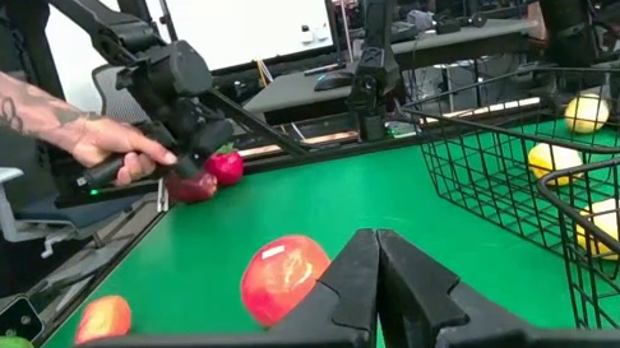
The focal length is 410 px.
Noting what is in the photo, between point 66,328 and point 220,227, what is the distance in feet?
0.710

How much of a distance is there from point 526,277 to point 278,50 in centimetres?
320.8

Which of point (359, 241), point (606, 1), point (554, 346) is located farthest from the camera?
point (606, 1)

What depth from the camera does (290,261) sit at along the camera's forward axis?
33.4 centimetres

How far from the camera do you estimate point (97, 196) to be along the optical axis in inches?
29.95

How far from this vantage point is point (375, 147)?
29.77 inches

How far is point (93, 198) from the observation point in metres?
0.760

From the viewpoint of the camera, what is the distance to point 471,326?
0.189 ft

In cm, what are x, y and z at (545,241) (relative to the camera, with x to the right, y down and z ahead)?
(22.7, 6.5, 38.4)

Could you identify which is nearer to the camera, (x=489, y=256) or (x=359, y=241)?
(x=359, y=241)

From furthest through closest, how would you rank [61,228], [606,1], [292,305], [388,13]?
[61,228], [388,13], [606,1], [292,305]

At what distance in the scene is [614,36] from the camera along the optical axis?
53.9 cm

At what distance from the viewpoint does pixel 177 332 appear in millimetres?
390

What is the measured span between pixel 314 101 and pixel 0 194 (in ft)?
3.755

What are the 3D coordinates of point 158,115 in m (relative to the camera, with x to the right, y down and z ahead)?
(-0.208, -0.081, 0.589)

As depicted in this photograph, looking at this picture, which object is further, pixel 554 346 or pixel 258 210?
pixel 258 210

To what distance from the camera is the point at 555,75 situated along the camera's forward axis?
0.617 meters

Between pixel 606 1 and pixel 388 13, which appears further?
pixel 388 13

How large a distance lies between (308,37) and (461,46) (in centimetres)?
225.4

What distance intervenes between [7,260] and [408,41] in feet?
5.397

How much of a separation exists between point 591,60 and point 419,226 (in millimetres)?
360

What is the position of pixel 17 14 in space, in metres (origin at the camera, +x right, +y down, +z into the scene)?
(-0.409, -0.223, 0.605)

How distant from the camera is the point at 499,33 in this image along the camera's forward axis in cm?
115.2
